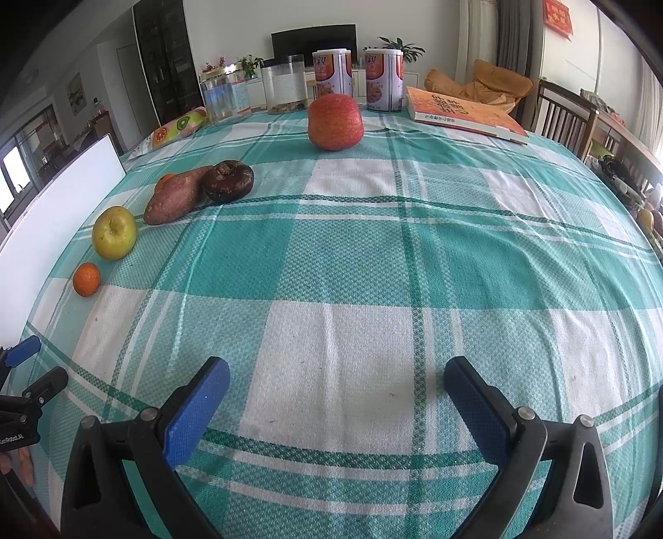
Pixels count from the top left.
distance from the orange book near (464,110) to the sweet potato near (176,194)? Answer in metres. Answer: 0.435 metres
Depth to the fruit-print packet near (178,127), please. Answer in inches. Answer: 14.7 inches
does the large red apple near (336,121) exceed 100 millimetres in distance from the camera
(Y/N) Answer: Y
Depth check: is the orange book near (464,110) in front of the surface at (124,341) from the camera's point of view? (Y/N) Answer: N
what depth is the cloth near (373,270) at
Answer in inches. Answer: 5.8 inches
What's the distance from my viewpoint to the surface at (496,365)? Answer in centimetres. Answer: 10.6 centimetres
